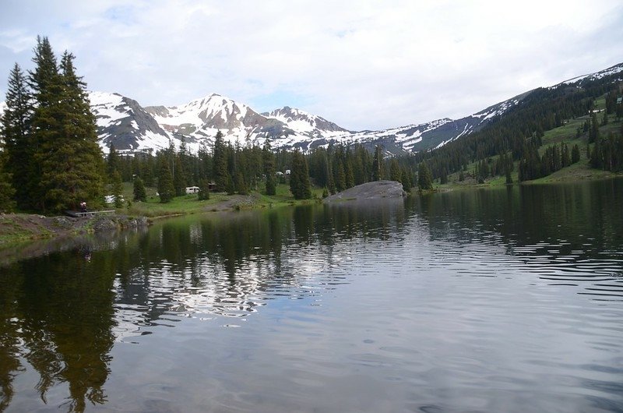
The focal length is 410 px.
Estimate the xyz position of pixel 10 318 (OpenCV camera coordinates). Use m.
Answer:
(-12.40, 4.61, 16.95)

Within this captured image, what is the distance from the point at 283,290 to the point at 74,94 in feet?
183

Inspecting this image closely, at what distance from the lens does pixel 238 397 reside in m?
9.84

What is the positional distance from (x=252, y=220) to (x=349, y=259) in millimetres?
42449

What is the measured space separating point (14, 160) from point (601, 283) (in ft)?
231

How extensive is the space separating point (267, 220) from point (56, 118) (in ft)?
112

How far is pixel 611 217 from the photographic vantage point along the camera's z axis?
39.9 m

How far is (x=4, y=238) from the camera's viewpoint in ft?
148

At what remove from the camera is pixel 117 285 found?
23.3 meters

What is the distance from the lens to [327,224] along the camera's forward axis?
56.0 m

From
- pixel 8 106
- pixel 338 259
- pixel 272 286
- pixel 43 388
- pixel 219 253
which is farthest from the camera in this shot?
pixel 8 106

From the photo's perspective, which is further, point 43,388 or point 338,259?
point 338,259

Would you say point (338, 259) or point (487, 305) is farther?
point (338, 259)

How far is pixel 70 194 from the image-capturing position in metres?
57.0

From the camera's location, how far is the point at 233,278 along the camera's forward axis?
24125 mm

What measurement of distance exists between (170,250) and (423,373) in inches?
1232

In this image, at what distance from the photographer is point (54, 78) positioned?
58.7 metres

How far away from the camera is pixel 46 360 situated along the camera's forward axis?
1218cm

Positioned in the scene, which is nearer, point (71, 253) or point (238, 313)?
point (238, 313)

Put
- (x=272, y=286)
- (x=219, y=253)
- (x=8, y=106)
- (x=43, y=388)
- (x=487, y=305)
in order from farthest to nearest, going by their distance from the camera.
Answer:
1. (x=8, y=106)
2. (x=219, y=253)
3. (x=272, y=286)
4. (x=487, y=305)
5. (x=43, y=388)

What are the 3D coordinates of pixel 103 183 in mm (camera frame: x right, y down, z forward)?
(-32288, -3574, 64000)

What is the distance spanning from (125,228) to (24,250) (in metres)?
24.6

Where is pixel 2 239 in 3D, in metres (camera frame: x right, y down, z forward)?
(-33.54, 3.60, 44.69)
